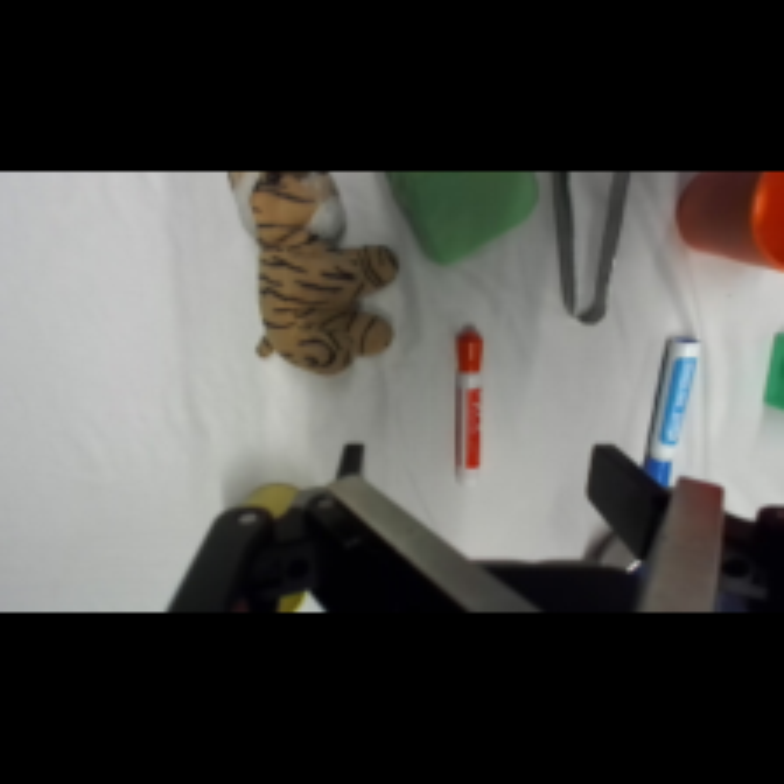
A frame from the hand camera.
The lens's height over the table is 0.32 metres.
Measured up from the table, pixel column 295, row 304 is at 0.06 metres.
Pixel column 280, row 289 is 0.06 metres above the table.
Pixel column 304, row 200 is 0.05 metres above the table.
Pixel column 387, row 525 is 0.24 metres above the table.
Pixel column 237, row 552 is 0.24 metres above the table.
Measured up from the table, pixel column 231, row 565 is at 0.25 metres.
